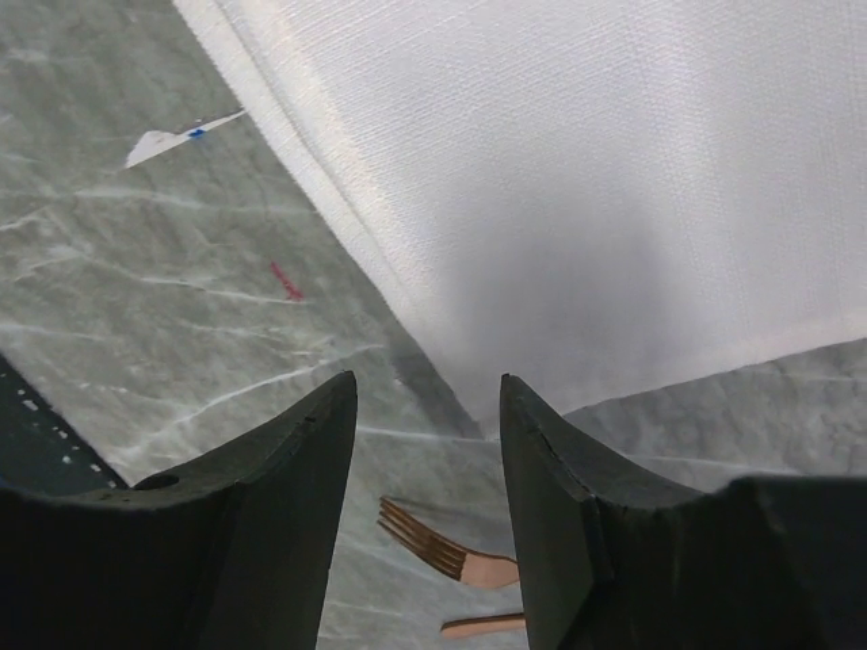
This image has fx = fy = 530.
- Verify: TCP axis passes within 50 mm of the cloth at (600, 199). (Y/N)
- N
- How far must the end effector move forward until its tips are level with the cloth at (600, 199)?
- 27 mm
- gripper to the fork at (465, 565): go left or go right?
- right
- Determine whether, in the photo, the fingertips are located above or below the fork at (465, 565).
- above
